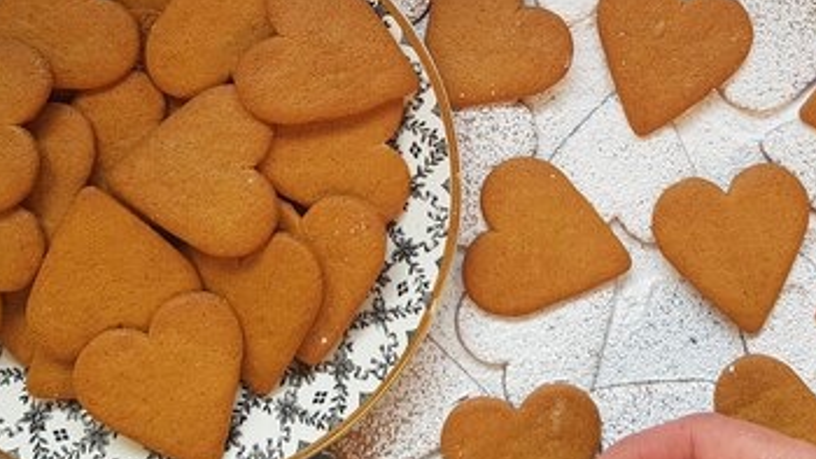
If you stretched a string from the decorative plate at (64, 422) straight to the ceramic plate with cookies at (157, 194), how long would it be?
1. 0.056 metres 2. 0.100 metres 3. 0.032 metres
Answer: 2. 0.100 metres
